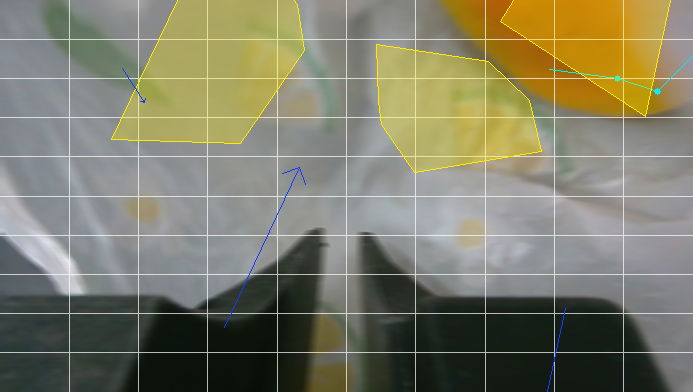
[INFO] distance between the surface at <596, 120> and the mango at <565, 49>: 3.5cm
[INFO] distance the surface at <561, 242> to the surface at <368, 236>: 9.2cm
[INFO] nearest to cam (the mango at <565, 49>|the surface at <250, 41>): the mango at <565, 49>
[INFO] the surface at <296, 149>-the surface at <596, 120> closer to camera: the surface at <596, 120>
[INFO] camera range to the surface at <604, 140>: 15.8cm
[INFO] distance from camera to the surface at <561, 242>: 16.1cm
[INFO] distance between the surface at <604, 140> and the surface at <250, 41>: 20.9cm
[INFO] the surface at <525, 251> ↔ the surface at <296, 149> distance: 13.7cm
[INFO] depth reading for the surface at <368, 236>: 14.3cm
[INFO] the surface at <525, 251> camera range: 16.8cm
